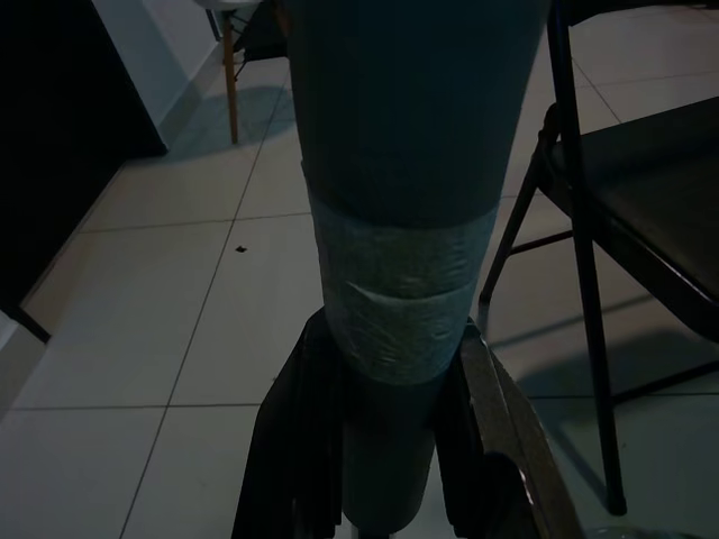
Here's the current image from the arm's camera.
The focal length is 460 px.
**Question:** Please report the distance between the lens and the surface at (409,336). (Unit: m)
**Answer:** About 0.06 m

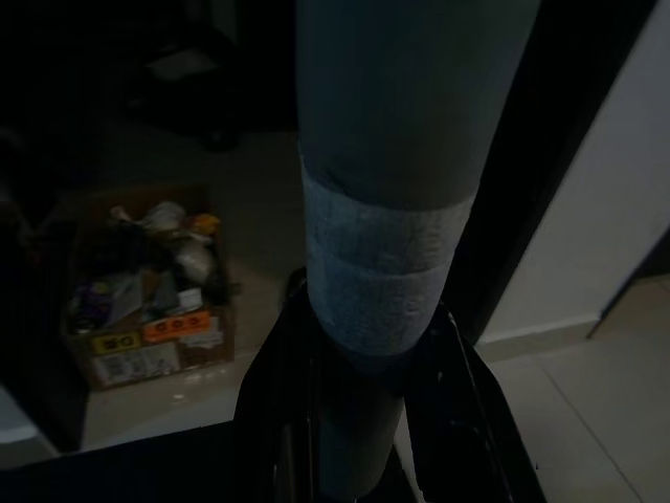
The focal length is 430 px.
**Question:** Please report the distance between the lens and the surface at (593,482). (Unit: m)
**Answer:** About 0.81 m

